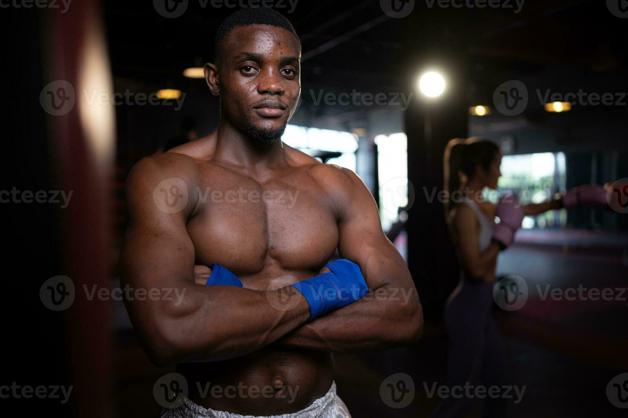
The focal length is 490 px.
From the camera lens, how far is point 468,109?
5867mm

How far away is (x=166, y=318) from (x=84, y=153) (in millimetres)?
473

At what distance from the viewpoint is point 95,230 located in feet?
4.37

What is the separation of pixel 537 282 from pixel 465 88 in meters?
4.03

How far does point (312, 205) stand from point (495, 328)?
1.65 m

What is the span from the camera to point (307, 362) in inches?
51.3

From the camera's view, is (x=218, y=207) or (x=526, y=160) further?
(x=526, y=160)

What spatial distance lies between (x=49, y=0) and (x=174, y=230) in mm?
549

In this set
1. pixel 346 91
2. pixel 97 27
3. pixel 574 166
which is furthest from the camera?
pixel 574 166

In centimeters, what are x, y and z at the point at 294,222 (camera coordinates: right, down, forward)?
(-5, 4, 132)

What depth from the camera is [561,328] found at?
531 cm

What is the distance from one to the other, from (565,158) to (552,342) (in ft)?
35.2

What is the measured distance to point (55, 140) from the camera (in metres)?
1.04

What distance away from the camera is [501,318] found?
5930 mm

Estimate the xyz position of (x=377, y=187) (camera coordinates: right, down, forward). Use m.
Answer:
(0.91, -0.31, 6.99)

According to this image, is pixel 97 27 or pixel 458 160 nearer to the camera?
pixel 97 27

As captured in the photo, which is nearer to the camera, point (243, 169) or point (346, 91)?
point (243, 169)

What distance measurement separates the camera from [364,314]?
3.97ft

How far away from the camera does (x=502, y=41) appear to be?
7.51m

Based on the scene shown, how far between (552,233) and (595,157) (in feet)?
9.18

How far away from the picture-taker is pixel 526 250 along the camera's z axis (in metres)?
12.4

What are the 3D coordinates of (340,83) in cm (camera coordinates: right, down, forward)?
(58, -280, 1091)

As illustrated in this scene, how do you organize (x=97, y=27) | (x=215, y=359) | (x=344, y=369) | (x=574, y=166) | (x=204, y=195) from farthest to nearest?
1. (x=574, y=166)
2. (x=344, y=369)
3. (x=97, y=27)
4. (x=204, y=195)
5. (x=215, y=359)
